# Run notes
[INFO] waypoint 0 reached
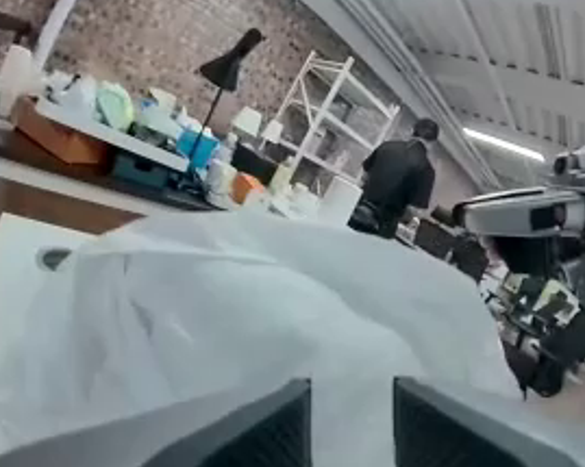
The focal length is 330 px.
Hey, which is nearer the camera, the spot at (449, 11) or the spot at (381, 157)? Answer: spot at (381, 157)
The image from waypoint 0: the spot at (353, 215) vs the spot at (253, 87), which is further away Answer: spot at (253, 87)
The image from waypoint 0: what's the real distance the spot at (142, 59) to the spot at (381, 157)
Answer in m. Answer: 2.11
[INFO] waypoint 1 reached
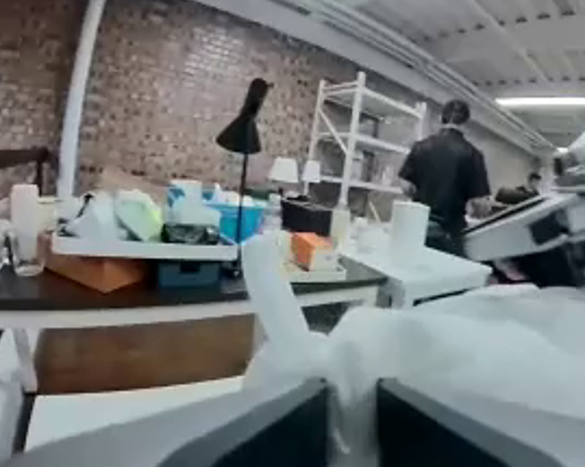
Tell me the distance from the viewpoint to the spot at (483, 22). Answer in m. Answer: 2.75
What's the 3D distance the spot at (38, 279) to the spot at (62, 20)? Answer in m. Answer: 2.53
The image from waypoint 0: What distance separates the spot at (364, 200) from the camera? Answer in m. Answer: 1.94
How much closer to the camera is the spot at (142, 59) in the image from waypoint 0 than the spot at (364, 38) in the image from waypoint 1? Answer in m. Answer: 0.70
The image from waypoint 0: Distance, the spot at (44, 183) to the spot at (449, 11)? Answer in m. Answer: 3.50
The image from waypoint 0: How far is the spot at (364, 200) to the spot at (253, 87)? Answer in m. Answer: 1.88
